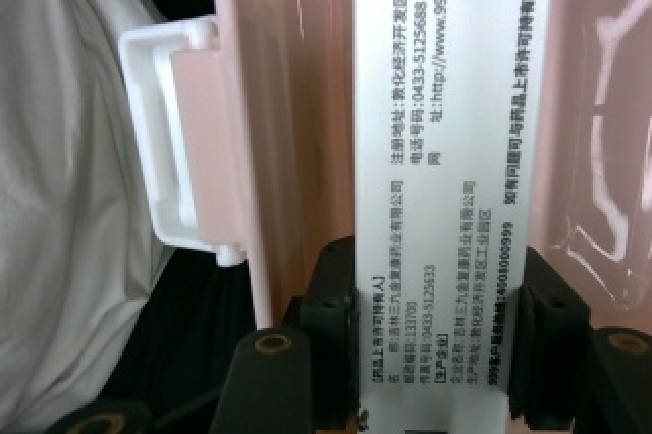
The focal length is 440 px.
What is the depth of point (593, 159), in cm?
19.8
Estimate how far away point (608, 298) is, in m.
0.217
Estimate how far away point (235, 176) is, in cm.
7.5
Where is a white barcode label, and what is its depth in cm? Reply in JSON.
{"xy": [447, 53], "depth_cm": 5.9}
